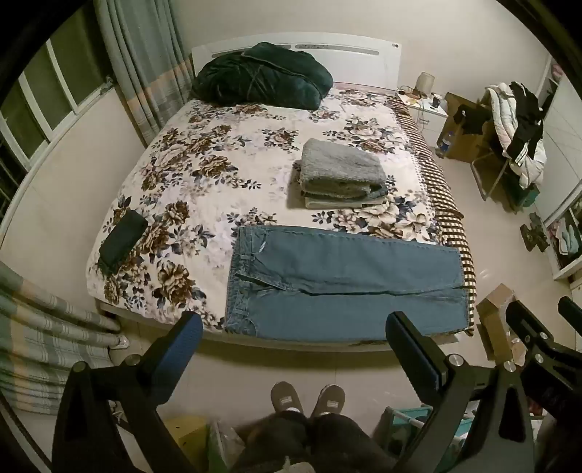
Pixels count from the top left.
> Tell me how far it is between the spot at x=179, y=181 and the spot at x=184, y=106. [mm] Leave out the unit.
937
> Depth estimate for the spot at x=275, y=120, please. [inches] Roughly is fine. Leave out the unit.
45
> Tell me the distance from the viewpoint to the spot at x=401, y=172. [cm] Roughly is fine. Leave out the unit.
91
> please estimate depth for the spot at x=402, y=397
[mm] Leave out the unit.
861
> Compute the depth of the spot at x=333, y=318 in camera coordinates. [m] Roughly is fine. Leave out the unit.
0.65
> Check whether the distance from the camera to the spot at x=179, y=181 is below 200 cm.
yes
